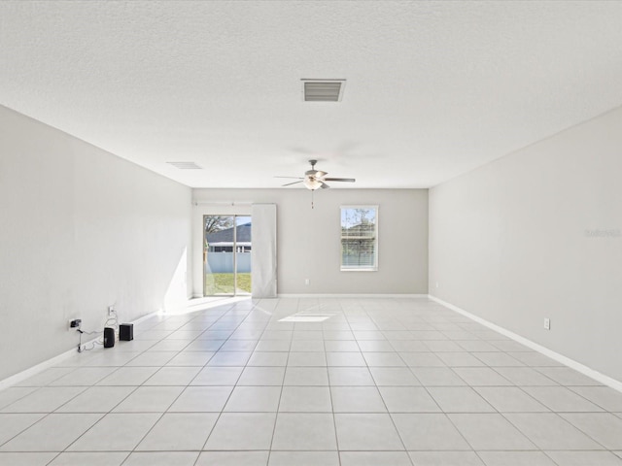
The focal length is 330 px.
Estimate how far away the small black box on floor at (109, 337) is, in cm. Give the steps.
Edge pixels: (108, 326), (108, 348)
Actual size: about 27.6 cm
Size in the image = 348 - 326 = 22 px
Depth = focal length * actual size / size in the image = 330 * 27.6 / 22 = 414.0 cm
